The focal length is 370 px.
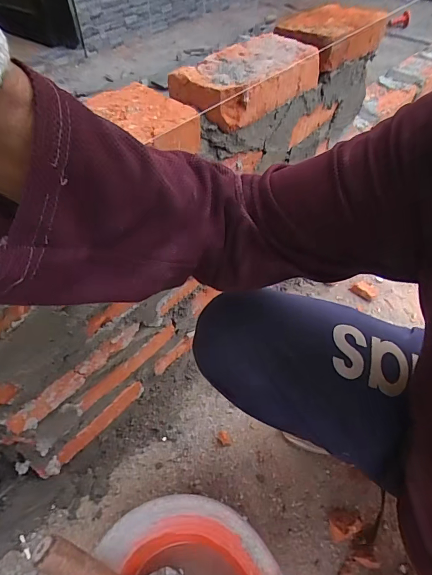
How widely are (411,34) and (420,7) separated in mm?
163

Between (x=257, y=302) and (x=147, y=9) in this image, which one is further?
(x=147, y=9)

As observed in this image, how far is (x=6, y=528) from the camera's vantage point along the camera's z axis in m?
0.543

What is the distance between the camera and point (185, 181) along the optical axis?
25.0 cm

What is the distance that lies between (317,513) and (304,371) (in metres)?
0.353

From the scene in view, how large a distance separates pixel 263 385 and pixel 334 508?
360mm

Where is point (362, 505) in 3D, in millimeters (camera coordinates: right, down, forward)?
(233, 346, 590)

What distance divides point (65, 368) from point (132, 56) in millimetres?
1748

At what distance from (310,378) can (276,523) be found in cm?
34.2

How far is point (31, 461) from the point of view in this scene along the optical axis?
51.7 centimetres

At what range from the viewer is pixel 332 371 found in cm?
37.1

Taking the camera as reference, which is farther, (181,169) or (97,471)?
(97,471)

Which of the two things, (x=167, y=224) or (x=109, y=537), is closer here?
(x=167, y=224)

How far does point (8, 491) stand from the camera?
1.741 feet

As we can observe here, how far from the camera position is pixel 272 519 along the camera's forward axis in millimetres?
574

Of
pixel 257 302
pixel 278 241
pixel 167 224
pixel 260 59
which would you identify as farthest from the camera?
pixel 260 59

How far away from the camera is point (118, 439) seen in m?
0.636

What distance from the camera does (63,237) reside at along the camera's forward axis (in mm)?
189

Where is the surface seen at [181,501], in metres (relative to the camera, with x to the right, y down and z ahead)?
(-0.042, 0.263, 0.455)

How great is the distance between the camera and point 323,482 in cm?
60.5

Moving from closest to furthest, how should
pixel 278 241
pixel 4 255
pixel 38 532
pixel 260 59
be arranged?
pixel 4 255 → pixel 278 241 → pixel 260 59 → pixel 38 532

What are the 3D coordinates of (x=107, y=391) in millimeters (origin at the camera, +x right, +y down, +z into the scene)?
(-161, 155, 553)

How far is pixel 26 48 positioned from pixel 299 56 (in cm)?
154.4
